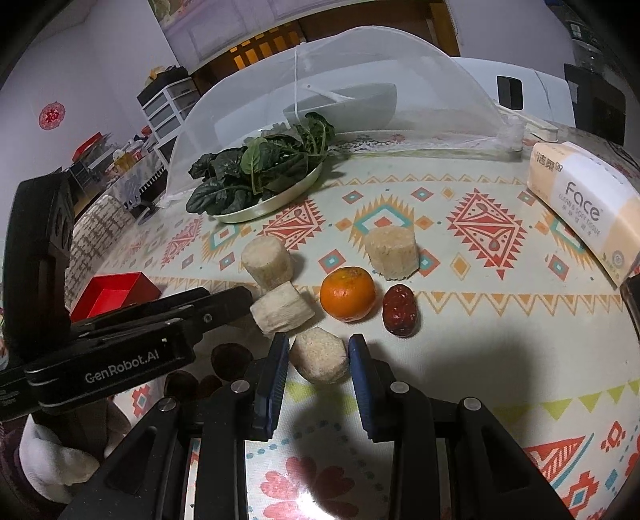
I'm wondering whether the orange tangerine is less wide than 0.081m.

yes

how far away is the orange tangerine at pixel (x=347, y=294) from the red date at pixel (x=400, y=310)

It's about 0.031m.

